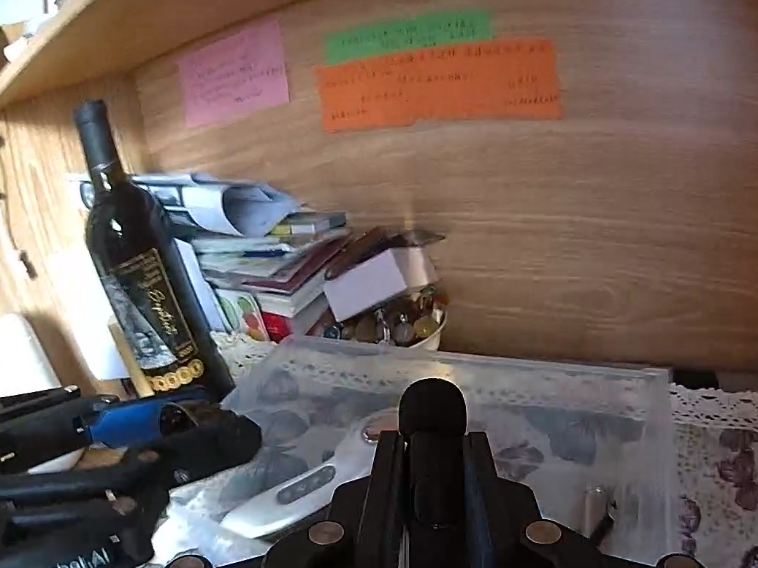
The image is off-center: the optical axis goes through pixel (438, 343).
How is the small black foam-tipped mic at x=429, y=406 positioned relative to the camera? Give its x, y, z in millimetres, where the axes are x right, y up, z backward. 0, -18, -121
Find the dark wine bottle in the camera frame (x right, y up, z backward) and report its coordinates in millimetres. -221, 72, -274
